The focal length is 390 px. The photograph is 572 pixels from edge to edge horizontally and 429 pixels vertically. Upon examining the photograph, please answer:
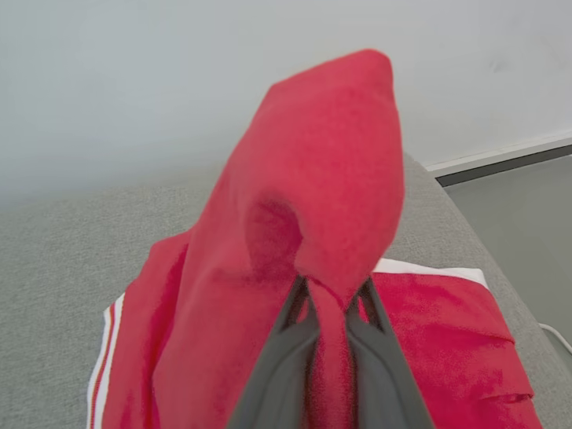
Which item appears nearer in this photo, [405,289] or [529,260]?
[405,289]

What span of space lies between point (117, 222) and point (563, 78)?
2.449 feet

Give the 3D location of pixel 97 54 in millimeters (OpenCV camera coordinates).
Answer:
(-196, -167, 433)

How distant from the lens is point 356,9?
0.449m

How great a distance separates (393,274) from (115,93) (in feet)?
1.277

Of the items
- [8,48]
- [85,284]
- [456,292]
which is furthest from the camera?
[8,48]

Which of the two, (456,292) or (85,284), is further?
(85,284)

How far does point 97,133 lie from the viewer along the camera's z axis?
0.507 metres

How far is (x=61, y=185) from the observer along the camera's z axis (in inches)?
21.86

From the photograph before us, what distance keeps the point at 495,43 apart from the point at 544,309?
479mm

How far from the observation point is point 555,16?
53.0 cm

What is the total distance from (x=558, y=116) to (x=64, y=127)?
849 millimetres

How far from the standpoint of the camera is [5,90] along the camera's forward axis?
0.444 m

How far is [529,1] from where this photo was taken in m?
0.500

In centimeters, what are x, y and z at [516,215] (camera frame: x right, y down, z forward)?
(50.2, 0.3, 79.3)

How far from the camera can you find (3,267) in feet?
1.067

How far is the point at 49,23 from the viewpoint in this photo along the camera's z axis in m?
0.400

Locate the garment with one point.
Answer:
(323, 194)
